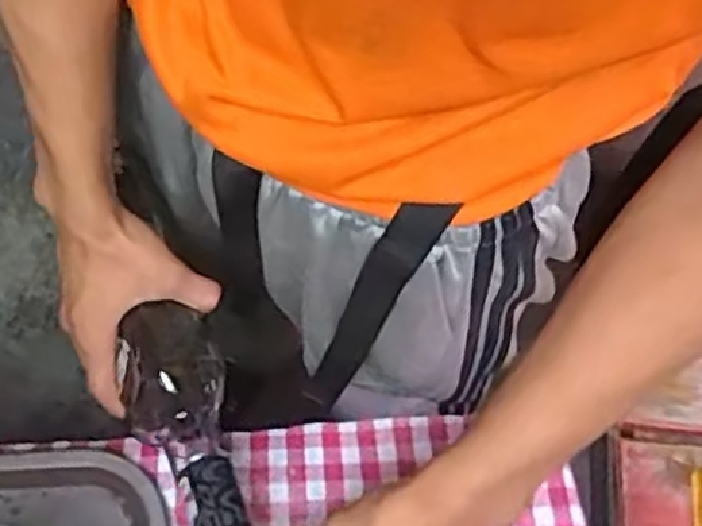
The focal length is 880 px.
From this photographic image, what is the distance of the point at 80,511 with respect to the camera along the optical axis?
56.8 cm

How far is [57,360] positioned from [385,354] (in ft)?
2.783

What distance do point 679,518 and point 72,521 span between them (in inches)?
21.62

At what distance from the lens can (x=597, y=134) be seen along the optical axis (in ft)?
1.399

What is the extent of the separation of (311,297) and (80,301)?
143mm

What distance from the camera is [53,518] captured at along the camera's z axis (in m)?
0.567

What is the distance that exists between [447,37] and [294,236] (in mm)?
184

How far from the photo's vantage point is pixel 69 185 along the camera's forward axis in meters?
0.511

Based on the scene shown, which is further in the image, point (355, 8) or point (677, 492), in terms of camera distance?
point (677, 492)

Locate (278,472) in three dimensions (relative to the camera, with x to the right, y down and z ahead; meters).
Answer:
(-0.047, 0.135, 0.583)

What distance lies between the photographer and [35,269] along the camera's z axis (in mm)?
1356

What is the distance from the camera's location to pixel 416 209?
1.442ft

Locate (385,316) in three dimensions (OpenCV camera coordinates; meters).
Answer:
(0.020, 0.031, 0.526)

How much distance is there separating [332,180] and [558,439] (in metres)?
0.159

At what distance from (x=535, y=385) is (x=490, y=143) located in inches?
4.48

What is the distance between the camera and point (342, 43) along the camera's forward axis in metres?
0.377

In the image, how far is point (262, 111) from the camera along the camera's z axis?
424mm

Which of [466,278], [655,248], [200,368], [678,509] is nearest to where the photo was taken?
[655,248]

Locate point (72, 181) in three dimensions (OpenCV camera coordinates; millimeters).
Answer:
(-163, -48, 510)

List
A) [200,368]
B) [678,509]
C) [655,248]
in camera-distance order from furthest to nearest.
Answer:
[678,509] > [200,368] > [655,248]

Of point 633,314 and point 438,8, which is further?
point 633,314

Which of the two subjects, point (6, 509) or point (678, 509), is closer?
point (6, 509)

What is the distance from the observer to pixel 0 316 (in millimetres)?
1325
